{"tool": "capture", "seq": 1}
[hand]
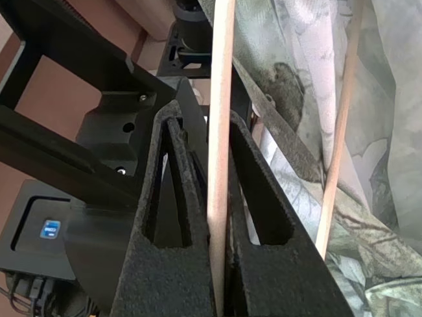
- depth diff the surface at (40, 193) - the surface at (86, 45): 0.272 m
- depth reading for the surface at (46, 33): 0.255 m
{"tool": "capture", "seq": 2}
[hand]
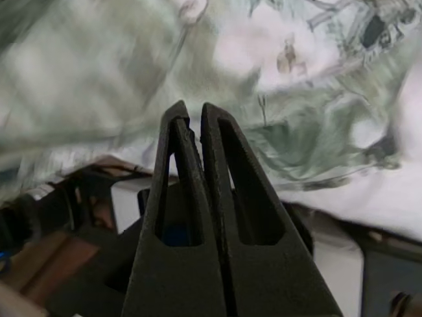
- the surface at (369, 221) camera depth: 0.427 m
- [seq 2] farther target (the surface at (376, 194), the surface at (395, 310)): the surface at (395, 310)
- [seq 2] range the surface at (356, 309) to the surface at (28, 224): 0.481 m
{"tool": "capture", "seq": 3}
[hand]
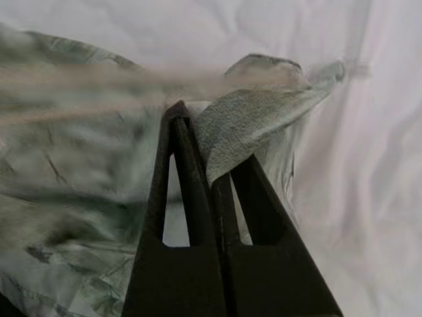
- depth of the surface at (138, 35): 0.424 m
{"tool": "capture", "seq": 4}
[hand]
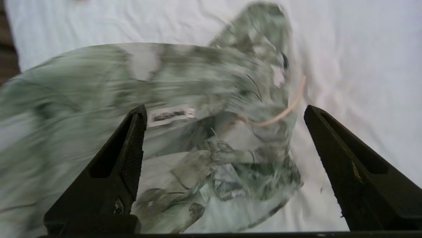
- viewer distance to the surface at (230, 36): 0.415 m
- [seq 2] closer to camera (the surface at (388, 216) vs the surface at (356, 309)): the surface at (388, 216)
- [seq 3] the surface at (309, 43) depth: 0.378 m
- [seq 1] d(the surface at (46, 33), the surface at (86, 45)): 0.026 m
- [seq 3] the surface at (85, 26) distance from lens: 0.441 m
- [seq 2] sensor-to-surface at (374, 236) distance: 0.444 m
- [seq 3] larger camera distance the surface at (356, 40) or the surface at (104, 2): the surface at (104, 2)
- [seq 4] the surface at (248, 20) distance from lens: 0.396 m
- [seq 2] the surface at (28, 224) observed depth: 0.647 m
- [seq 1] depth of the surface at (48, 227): 0.510 m
